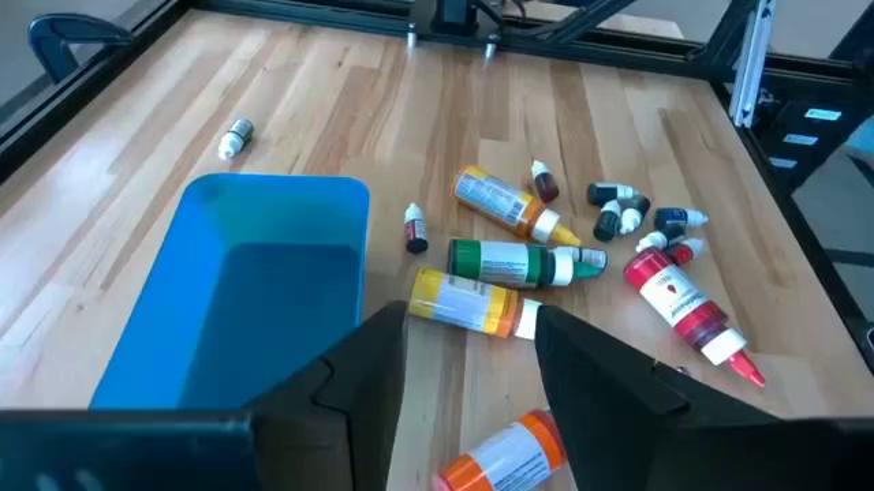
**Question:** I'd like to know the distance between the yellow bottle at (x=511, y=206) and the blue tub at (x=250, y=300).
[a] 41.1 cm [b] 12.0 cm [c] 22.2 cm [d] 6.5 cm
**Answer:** [c] 22.2 cm

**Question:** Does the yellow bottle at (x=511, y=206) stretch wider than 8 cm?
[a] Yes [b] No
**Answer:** [b] No

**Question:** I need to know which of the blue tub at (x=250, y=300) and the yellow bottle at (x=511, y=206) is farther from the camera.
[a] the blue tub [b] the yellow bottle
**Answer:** [b] the yellow bottle

